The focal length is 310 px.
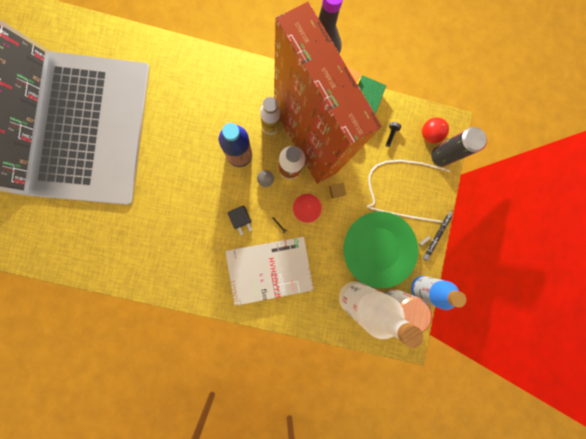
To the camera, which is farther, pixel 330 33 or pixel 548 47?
pixel 548 47

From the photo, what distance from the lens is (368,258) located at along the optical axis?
739 mm

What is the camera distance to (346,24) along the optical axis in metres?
1.634

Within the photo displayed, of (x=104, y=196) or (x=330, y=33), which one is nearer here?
(x=330, y=33)

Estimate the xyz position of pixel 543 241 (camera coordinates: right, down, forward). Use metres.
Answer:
(0.649, 0.058, 0.811)

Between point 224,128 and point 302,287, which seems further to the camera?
point 302,287

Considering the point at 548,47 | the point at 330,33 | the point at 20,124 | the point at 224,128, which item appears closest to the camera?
the point at 330,33

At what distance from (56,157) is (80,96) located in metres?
0.149

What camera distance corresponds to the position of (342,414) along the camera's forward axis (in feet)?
4.909

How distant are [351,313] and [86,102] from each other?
74.5 cm

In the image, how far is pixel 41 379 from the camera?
1.414 meters

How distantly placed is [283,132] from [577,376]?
2.698ft

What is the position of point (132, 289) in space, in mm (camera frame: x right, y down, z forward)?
(-358, 156, 701)

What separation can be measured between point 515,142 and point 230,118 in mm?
1615

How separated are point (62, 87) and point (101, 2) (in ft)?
4.016

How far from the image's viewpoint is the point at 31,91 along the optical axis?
2.236 feet

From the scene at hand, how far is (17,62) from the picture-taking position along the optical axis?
65.1cm

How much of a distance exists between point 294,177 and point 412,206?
297 mm

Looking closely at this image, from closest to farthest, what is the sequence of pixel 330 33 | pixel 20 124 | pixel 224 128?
pixel 330 33
pixel 224 128
pixel 20 124

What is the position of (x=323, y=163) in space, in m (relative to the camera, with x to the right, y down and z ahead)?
(0.059, -0.108, 0.606)

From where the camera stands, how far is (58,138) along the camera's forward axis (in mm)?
700

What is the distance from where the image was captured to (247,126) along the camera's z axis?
29.33 inches

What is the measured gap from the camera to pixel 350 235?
0.727 metres
